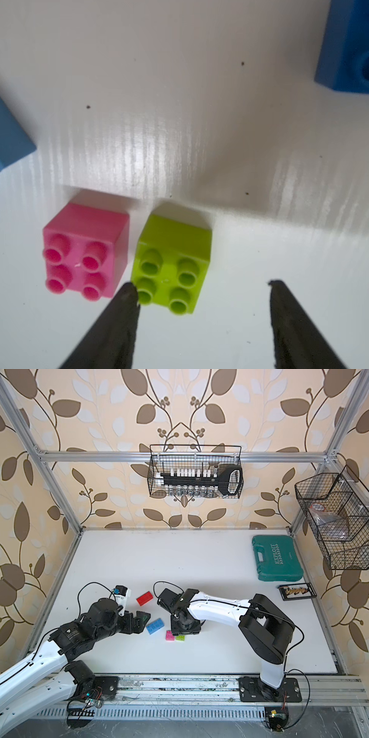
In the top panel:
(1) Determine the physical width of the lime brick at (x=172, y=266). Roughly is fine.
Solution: Best guess: 3 centimetres.
